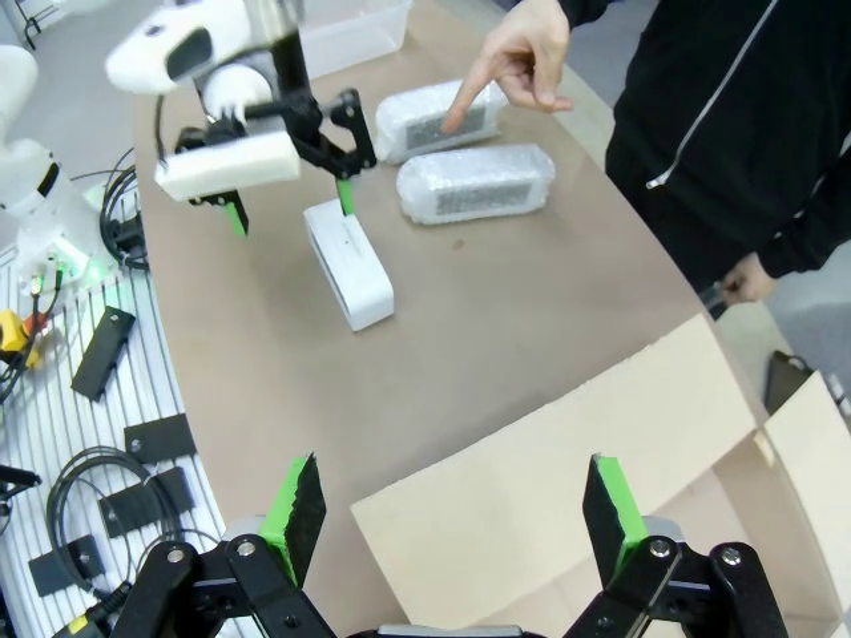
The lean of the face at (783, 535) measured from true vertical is 3°.
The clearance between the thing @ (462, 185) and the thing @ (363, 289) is 6 cm.
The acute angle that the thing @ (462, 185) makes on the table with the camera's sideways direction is 10°.
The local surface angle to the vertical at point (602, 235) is 90°.
